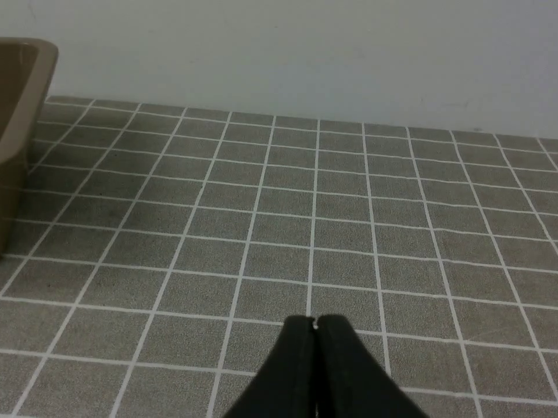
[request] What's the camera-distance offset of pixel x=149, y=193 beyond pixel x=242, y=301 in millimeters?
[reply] 100 mm
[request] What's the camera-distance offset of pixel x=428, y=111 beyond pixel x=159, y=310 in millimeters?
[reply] 241 mm
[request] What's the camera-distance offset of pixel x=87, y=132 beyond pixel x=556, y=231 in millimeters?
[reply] 97 mm
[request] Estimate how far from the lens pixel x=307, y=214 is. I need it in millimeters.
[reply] 434 mm
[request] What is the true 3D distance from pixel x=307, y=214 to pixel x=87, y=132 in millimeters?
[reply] 246 mm
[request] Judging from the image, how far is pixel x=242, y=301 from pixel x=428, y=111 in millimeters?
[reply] 343 mm
